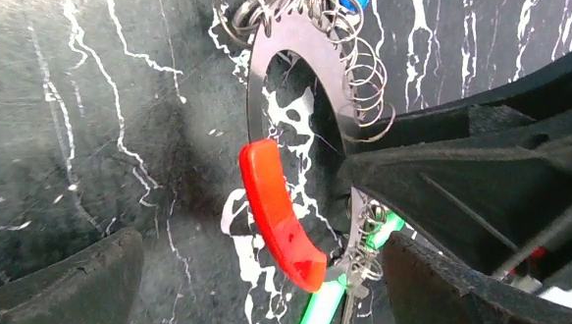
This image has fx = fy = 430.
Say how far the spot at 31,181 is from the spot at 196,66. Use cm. Around 6.6 cm.
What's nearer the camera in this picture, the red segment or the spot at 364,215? The red segment, I think.
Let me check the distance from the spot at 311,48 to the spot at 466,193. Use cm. Estimated: 8.5 cm.
